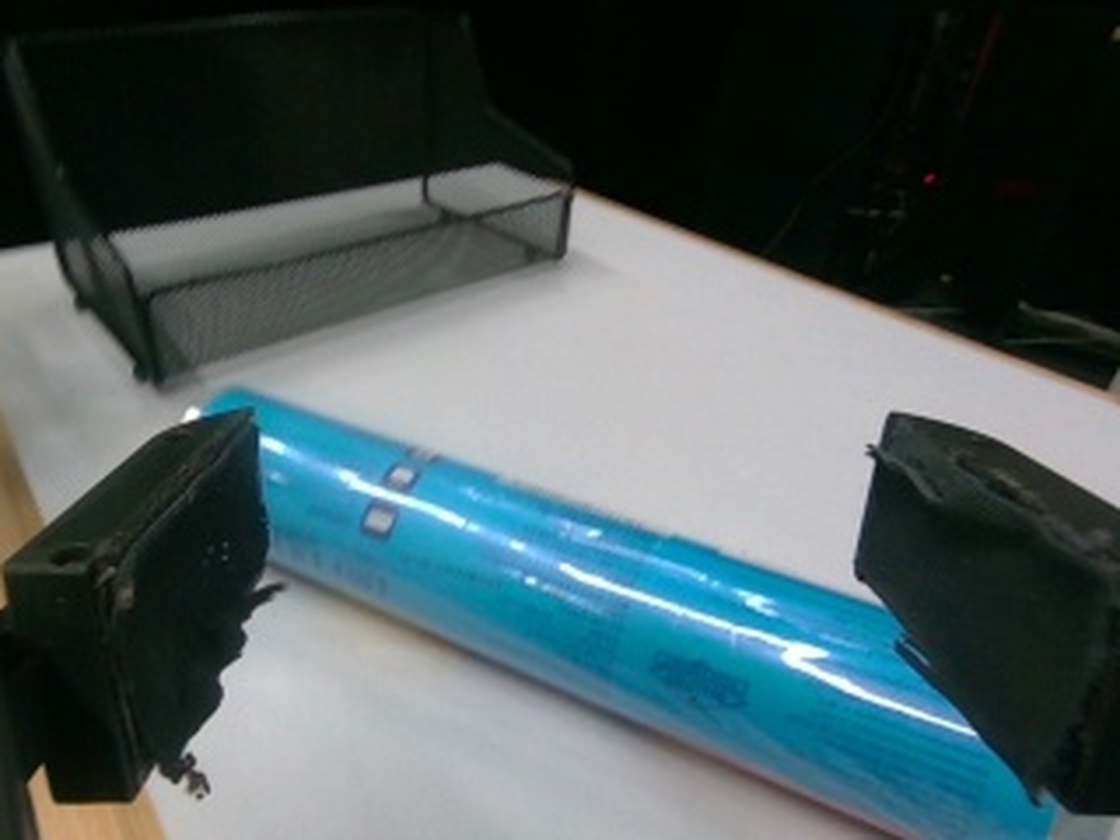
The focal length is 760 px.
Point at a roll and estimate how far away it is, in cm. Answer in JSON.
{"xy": [586, 607], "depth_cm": 22.6}
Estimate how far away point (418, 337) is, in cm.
47.2
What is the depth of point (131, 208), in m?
0.565
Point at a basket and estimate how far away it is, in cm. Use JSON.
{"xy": [309, 229], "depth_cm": 62.3}
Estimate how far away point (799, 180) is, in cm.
188.0
